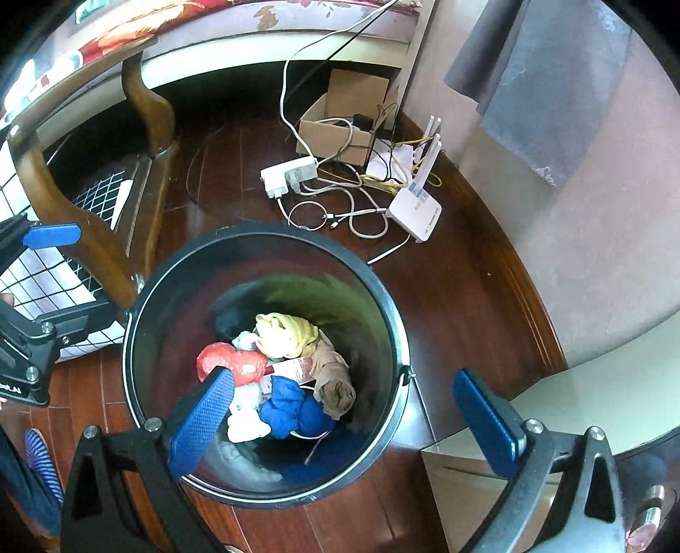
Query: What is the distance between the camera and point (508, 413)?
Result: About 6.9 cm
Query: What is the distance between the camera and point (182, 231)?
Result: About 50.5 cm
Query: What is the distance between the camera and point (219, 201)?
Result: About 55.4 cm
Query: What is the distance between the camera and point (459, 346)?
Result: About 46.9 cm
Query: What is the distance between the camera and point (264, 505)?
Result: About 12.6 cm
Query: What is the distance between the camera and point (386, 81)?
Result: About 61.5 cm
